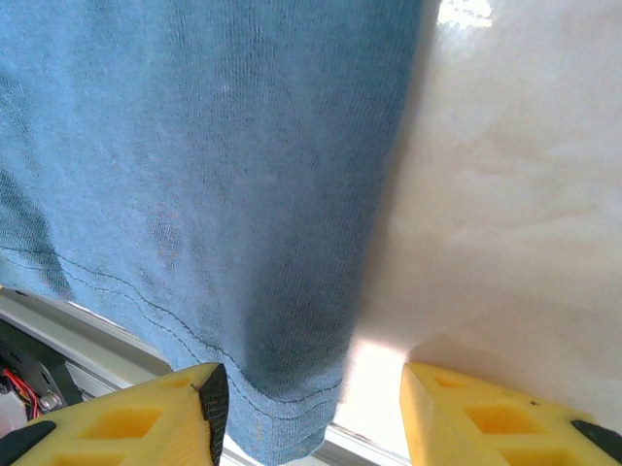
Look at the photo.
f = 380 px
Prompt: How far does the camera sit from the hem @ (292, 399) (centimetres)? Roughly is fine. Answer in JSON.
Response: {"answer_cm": 10}

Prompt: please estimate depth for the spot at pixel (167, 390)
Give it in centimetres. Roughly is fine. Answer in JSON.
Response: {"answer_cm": 8}

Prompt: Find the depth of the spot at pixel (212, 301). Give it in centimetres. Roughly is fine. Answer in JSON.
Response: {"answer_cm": 10}

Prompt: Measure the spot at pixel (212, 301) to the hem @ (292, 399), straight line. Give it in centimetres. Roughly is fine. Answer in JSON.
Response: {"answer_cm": 3}

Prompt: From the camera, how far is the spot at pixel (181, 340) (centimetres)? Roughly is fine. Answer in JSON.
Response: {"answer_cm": 12}

